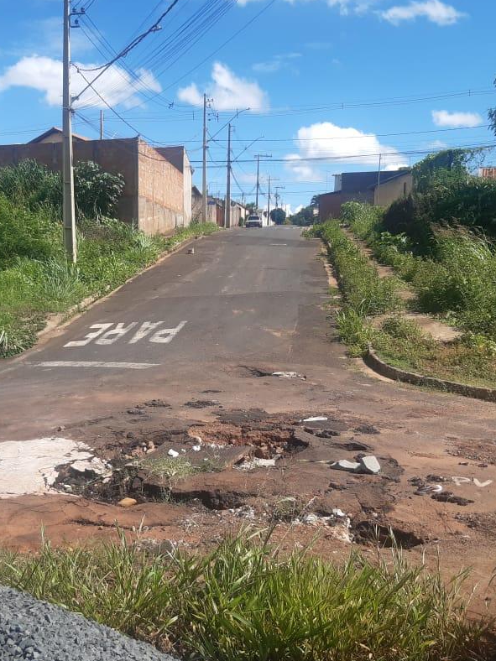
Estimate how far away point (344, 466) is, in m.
5.832
